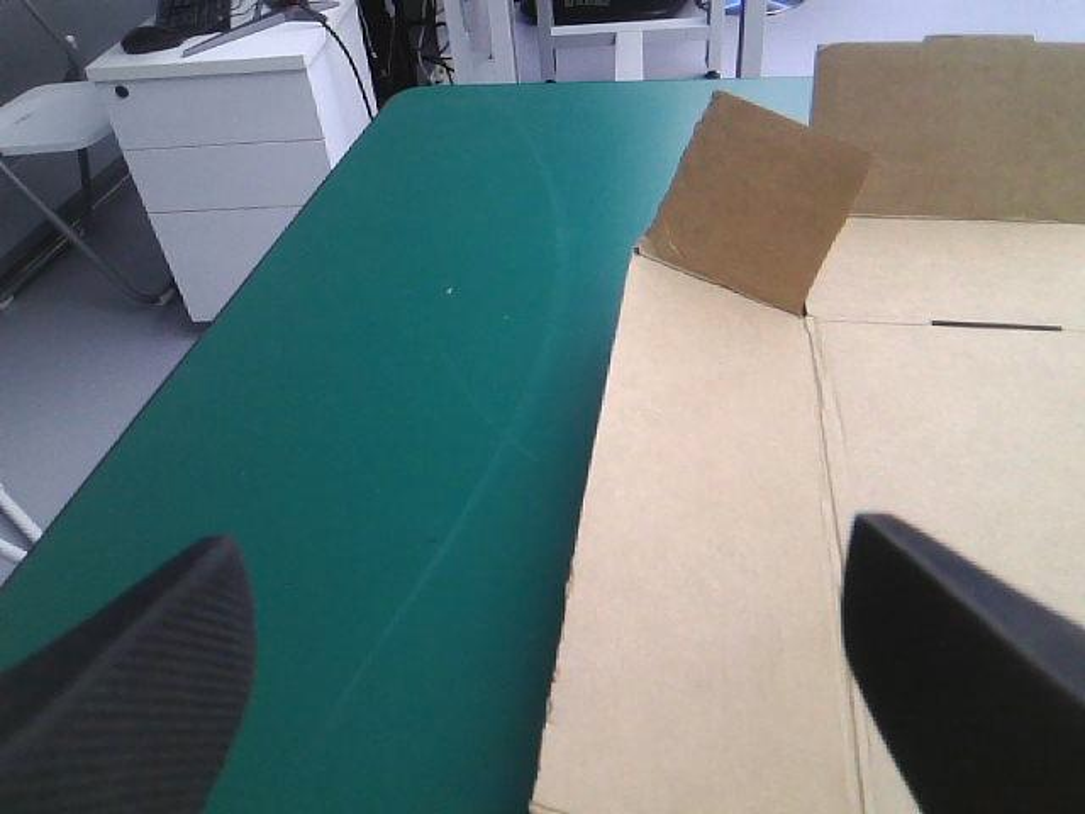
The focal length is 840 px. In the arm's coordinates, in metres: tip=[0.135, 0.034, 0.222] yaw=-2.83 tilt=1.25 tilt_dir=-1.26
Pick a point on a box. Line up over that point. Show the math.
Box: at (819, 365)
Where the gripper would land: below the picture
Offset right in the picture ~ 0.138 m
Offset up in the picture ~ 0.242 m
Picture right, in the arm's axes = (cos(yaw), sin(yaw)) = (cos(-2.83), sin(-2.83)) = (-0.952, -0.307)
Picture up, in the arm's axes = (-sin(yaw), cos(yaw)) = (0.307, -0.952)
Move = offset right * picture right + offset up * picture up = 0.138 * (-0.952, -0.307) + 0.242 * (0.307, -0.952) = (-0.057, -0.273) m
New position = tip + move = (0.135, 0.034) + (-0.057, -0.273) = (0.078, -0.239) m
Length of the move = sqrt((-0.057)**2 + (-0.273)**2) = 0.279 m
Already lined up (within 0.02 m)? 0.279 >= 0.02, so no
